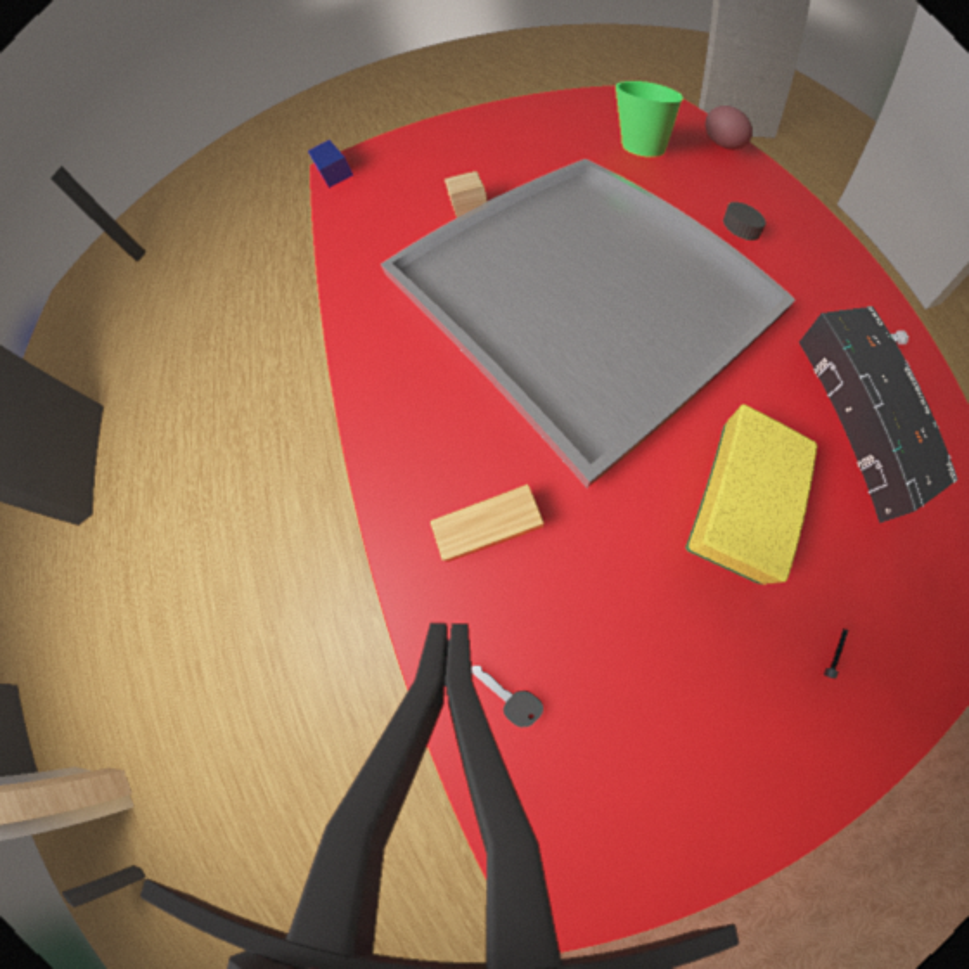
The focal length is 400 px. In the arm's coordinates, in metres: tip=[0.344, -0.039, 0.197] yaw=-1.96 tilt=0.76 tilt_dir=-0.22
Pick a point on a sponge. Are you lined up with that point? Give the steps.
Sponge: pixel (755, 499)
Spot straight below the gripper: (496, 618)
Gap right in the image ~ 0.156 m
Gap up in the image ~ 0.062 m
Image right, in the arm's axes = (cos(yaw), sin(yaw)) = (cos(-1.96), sin(-1.96)) = (-0.379, -0.925)
Image up, in the arm's axes = (-sin(yaw), cos(yaw)) = (0.925, -0.379)
Move = gap right * image right + gap up * image up = 0.156 * (-0.379, -0.925) + 0.062 * (0.925, -0.379) = (-0.002, -0.168) m
Goal = tip + move = (0.344, -0.039) + (-0.002, -0.168) = (0.342, -0.207) m
Distance to move = sqrt((-0.002)**2 + (-0.168)**2) = 0.168 m
Lined up (within 0.02 m)? 0.168 >= 0.02, so no
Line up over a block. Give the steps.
Block: pixel (487, 523)
Spot straight below the gripper: (496, 618)
Gap right in the image ~ -0.005 m
Gap up in the image ~ 0.057 m
Image right, in the arm's axes = (cos(yaw), sin(yaw)) = (cos(-1.96), sin(-1.96)) = (-0.379, -0.925)
Image up, in the arm's axes = (-sin(yaw), cos(yaw)) = (0.925, -0.379)
Move = gap right * image right + gap up * image up = -0.005 * (-0.379, -0.925) + 0.057 * (0.925, -0.379) = (0.055, -0.017) m
Goal = tip + move = (0.344, -0.039) + (0.055, -0.017) = (0.399, -0.056) m
Distance to move = sqrt(0.055**2 + (-0.017)**2) = 0.058 m
Lined up already (within 0.02 m)? 0.058 >= 0.02, so no
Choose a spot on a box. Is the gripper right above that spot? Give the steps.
Box: pixel (879, 410)
Spot straight below the gripper: (496, 618)
Gap right in the image ~ 0.283 m
Gap up in the image ~ 0.118 m
Image right, in the arm's axes = (cos(yaw), sin(yaw)) = (cos(-1.96), sin(-1.96)) = (-0.379, -0.925)
Image up, in the arm's axes = (-sin(yaw), cos(yaw)) = (0.925, -0.379)
Move = gap right * image right + gap up * image up = 0.283 * (-0.379, -0.925) + 0.118 * (0.925, -0.379) = (0.002, -0.306) m
Goal = tip + move = (0.344, -0.039) + (0.002, -0.306) = (0.346, -0.345) m
Distance to move = sqrt(0.002**2 + (-0.306)**2) = 0.306 m
Lined up (within 0.02 m)? 0.306 >= 0.02, so no
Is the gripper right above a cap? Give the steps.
Cap: pixel (744, 220)
Spot straight below the gripper: (496, 618)
Gap right in the image ~ 0.247 m
Gap up in the image ~ 0.339 m
Image right, in the arm's axes = (cos(yaw), sin(yaw)) = (cos(-1.96), sin(-1.96)) = (-0.379, -0.925)
Image up, in the arm's axes = (-sin(yaw), cos(yaw)) = (0.925, -0.379)
Move = gap right * image right + gap up * image up = 0.247 * (-0.379, -0.925) + 0.339 * (0.925, -0.379) = (0.220, -0.357) m
Goal = tip + move = (0.344, -0.039) + (0.220, -0.357) = (0.564, -0.396) m
Distance to move = sqrt(0.220**2 + (-0.357)**2) = 0.419 m
Lined up (within 0.02 m)? 0.419 >= 0.02, so no
